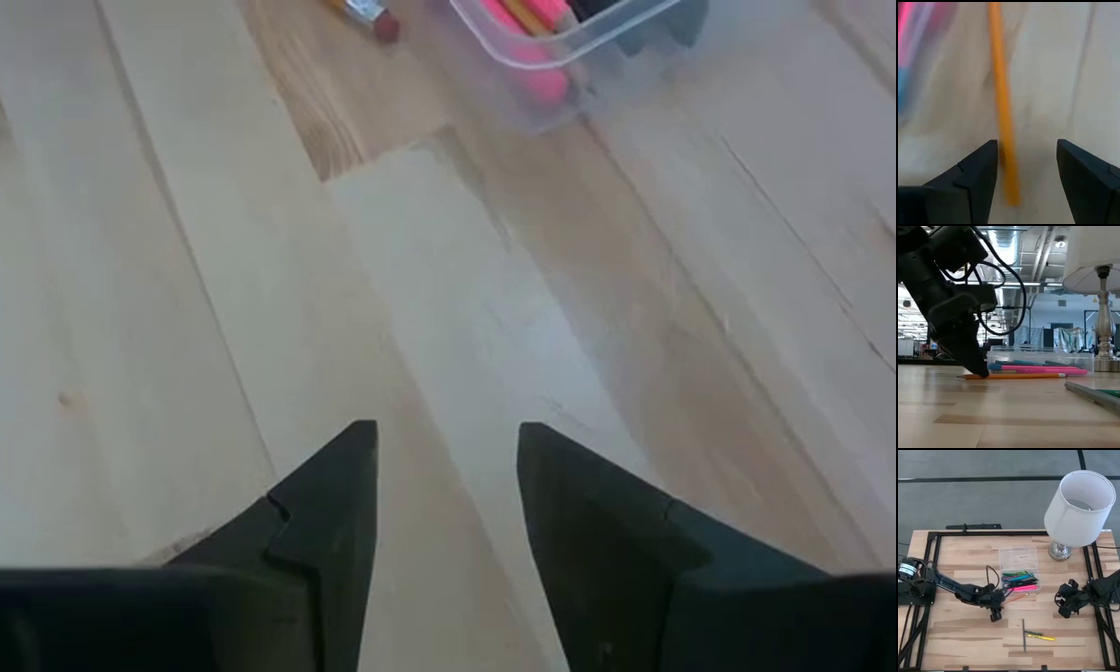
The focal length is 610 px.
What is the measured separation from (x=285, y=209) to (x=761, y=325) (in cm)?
13.5

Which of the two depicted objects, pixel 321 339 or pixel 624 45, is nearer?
pixel 321 339

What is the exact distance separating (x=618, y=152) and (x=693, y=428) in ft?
0.26

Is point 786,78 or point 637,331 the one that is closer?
point 637,331

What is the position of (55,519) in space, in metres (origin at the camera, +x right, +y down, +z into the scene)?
(-0.107, 0.050, 0.154)

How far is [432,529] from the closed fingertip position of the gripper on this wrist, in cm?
5.2

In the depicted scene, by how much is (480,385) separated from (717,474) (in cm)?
6.2

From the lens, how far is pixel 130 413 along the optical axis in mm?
162

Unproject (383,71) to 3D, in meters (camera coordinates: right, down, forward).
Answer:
(-0.021, -0.084, 0.191)

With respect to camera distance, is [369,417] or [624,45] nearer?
[369,417]

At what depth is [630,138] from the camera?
18.2 cm

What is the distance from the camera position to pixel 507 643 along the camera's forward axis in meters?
0.14

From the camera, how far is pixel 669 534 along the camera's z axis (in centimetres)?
6.8

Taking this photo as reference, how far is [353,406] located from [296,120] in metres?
0.09

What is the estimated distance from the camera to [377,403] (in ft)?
0.53

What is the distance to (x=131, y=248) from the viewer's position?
0.579ft

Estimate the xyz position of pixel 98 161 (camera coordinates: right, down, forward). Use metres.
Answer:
(-0.113, -0.056, 0.186)

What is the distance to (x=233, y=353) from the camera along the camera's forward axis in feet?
0.55

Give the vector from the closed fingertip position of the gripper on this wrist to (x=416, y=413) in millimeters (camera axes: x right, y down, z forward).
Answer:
(-9, 1, 51)

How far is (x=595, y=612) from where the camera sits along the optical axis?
3.04 inches

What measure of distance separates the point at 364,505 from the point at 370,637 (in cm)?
8.0

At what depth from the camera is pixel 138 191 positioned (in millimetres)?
182

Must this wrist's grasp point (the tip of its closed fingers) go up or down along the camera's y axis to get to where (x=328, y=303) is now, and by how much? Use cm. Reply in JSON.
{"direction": "up", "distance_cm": 2.9}

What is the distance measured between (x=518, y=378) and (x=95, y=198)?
0.14m

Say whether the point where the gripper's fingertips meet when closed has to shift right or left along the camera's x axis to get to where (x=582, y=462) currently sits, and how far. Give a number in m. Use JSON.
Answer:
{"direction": "right", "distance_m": 0.019}
